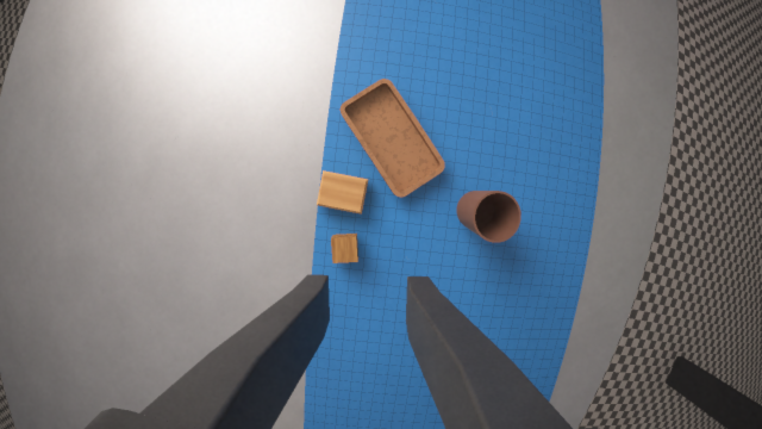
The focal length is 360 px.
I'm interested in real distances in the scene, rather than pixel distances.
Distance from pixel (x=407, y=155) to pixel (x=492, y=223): 8.0 cm
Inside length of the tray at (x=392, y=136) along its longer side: 7.3 cm
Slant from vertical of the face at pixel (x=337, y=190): 90 deg
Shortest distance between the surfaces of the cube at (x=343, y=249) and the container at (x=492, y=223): 7.6 cm
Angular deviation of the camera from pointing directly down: 6 deg
